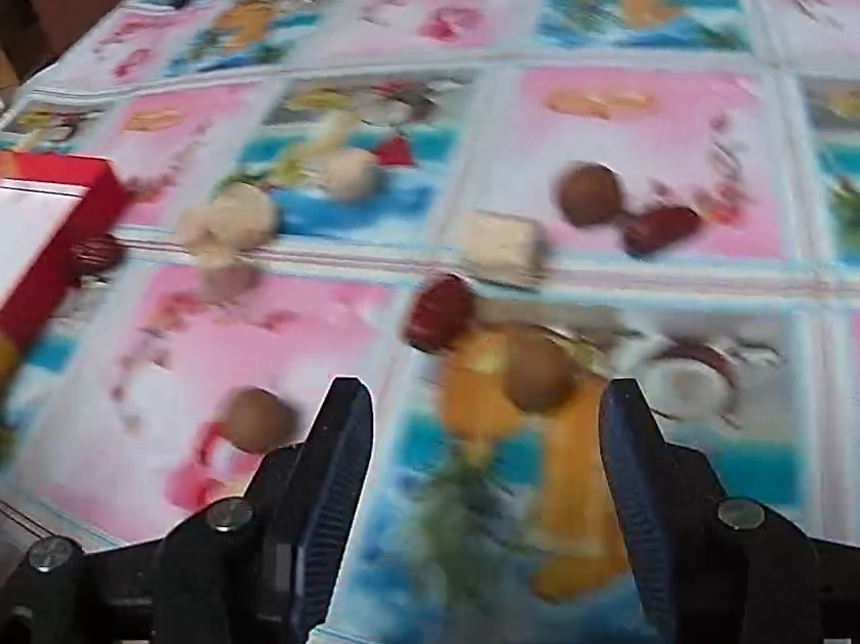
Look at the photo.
How wide does the brown ball at (591, 190) measure in cm? Tell me briefly.
=> 2.5cm, roughly.
So how far away from us is the brown ball at (591, 190) in this picture in cm? Tell me briefly.
=> That's 23.0cm.
What's the camera's distance to the round brown fruit at (261, 422) in cm? Tell me briefly.
=> It's 18.4cm away.
